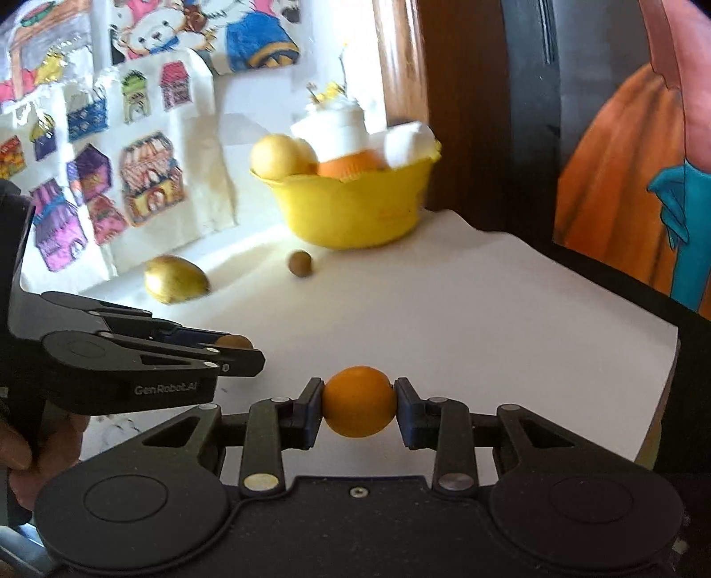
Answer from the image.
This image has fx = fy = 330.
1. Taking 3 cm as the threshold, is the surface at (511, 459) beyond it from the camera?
Yes
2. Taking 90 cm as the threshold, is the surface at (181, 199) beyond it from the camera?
No
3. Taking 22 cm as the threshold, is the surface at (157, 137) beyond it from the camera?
Yes
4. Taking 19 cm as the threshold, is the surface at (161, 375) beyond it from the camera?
No
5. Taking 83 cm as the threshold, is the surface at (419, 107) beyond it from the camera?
No
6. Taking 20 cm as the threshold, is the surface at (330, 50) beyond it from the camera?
Yes
